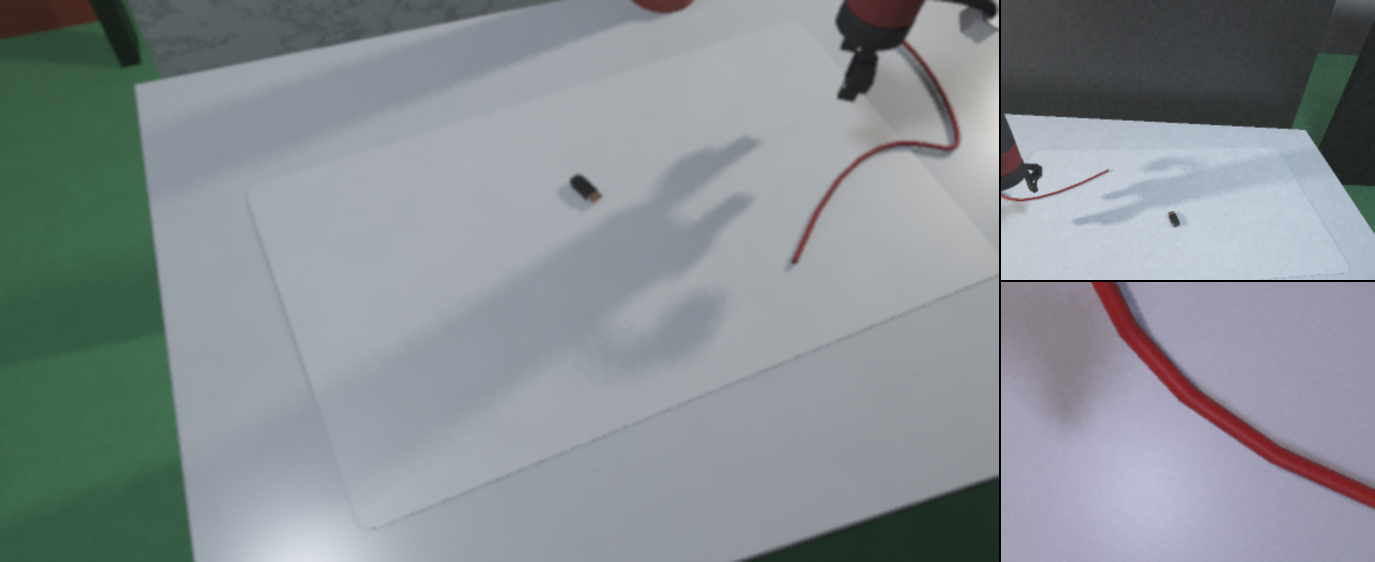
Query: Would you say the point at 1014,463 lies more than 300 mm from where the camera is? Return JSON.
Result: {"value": false}
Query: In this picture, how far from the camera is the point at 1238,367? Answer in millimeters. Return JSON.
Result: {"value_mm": 168}
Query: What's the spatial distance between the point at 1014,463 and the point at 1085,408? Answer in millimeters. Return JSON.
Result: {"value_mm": 31}
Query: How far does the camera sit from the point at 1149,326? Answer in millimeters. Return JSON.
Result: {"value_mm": 155}
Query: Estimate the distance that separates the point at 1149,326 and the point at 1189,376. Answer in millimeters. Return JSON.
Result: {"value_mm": 21}
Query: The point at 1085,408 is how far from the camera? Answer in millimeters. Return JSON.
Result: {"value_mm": 158}
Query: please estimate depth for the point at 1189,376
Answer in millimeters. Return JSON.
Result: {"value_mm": 164}
